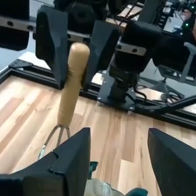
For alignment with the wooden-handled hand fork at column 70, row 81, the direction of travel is left.
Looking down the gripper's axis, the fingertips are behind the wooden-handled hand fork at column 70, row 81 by 0.072 m.
